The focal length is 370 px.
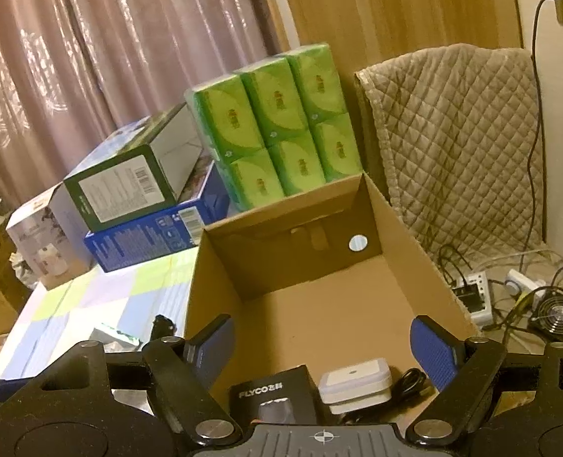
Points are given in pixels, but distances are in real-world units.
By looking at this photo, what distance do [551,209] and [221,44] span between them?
132.8 centimetres

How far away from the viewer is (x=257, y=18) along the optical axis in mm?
1332

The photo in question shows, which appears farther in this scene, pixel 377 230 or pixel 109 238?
pixel 109 238

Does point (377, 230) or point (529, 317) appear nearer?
point (377, 230)

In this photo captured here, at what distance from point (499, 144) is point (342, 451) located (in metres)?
0.832

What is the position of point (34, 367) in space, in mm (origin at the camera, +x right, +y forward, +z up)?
(-464, 543, -249)

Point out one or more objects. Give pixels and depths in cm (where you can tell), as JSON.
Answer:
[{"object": "power strip", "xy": [474, 292], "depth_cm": 73.2}, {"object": "white case", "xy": [357, 381], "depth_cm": 29.8}, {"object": "small fan", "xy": [561, 317], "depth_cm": 58.3}, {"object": "black FLYCO box", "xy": [275, 396], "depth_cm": 32.1}, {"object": "black coiled cable", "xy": [412, 384]}, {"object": "quilted cover", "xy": [454, 147], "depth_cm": 71.6}]

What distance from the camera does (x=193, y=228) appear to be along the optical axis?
2.193ft

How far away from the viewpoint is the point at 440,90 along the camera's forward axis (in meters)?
0.667

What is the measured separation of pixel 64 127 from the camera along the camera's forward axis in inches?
61.51

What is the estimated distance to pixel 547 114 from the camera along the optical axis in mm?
654

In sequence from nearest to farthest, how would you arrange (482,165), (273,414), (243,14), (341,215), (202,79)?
1. (273,414)
2. (341,215)
3. (482,165)
4. (243,14)
5. (202,79)

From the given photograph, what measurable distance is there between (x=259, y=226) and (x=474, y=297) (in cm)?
53.7

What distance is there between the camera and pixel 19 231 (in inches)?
26.40

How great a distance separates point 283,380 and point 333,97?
1.598 ft

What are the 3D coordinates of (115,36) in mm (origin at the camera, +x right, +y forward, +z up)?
(-750, 1368, 838)

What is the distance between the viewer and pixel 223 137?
23.46 inches

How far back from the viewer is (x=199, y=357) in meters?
0.096
